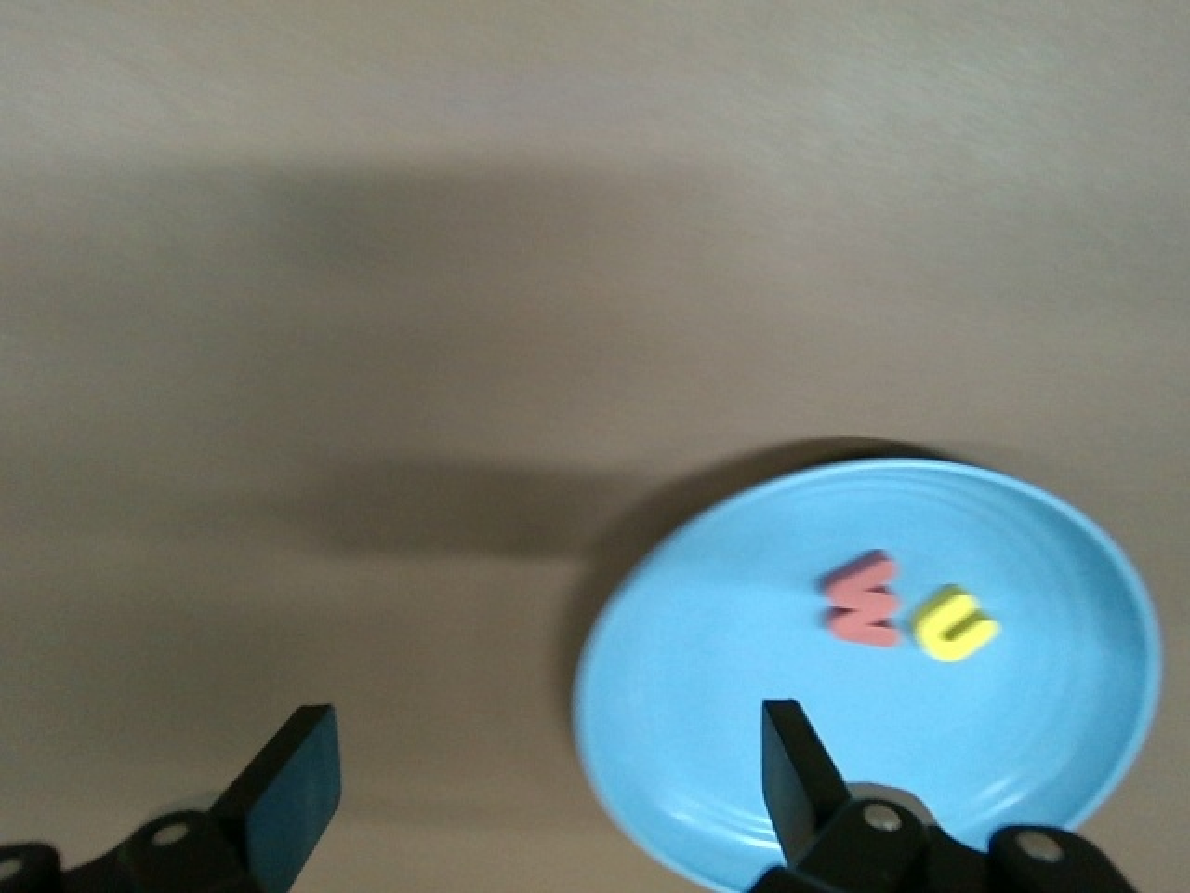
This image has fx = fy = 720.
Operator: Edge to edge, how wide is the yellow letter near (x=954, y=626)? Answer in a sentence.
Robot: Measured across, the yellow letter near (x=954, y=626) comes to 2.5 centimeters.
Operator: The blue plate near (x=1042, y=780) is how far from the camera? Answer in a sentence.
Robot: Along the camera's viewing axis, the blue plate near (x=1042, y=780) is 26.8 centimeters out.
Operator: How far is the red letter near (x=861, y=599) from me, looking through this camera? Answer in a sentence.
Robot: The camera sees the red letter near (x=861, y=599) at a depth of 24.9 centimeters.
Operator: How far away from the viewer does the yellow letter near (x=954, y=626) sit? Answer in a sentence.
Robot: Measured from the camera, the yellow letter near (x=954, y=626) is 25.6 centimeters away.
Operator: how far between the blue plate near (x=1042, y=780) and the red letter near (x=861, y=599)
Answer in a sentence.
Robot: Measured point to point, the blue plate near (x=1042, y=780) and the red letter near (x=861, y=599) are 10.7 centimeters apart.
